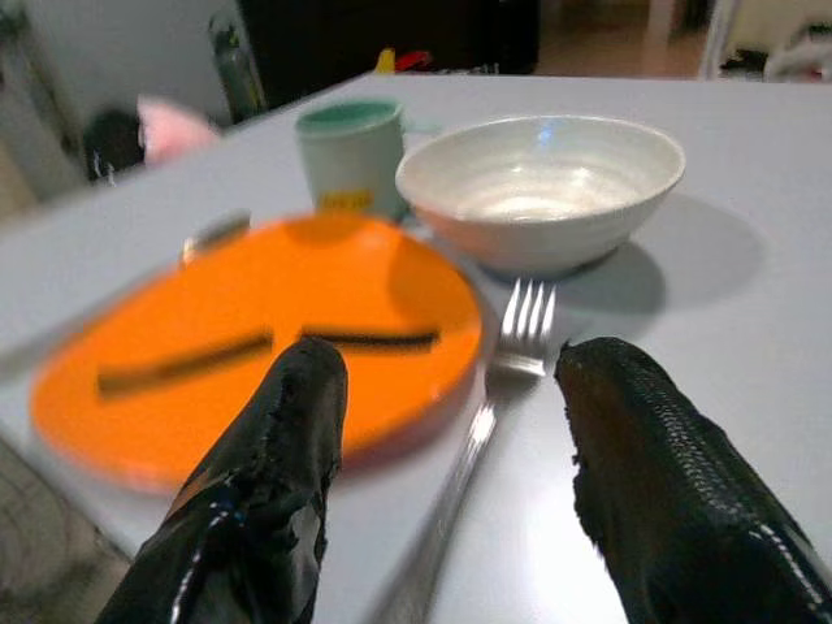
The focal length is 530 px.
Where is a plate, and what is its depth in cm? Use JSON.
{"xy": [325, 265], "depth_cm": 35.1}
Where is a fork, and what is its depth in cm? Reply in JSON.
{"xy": [518, 363], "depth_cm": 25.3}
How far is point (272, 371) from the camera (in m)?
0.084
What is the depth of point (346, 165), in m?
0.363
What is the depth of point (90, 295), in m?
0.373
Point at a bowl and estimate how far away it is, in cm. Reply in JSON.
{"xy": [536, 195], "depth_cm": 35.5}
